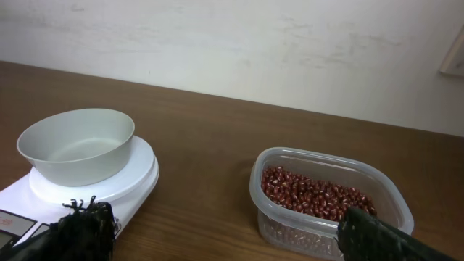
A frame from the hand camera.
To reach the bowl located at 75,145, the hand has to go left.
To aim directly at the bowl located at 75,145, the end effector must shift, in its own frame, down.
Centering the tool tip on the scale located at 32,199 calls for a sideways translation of 22.4cm left.
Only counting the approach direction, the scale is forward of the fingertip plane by 13.4cm.
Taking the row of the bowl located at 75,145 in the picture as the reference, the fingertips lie below it.
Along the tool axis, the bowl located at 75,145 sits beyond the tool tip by 21.1cm.
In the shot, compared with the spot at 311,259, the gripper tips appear higher.
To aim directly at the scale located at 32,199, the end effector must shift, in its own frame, down.
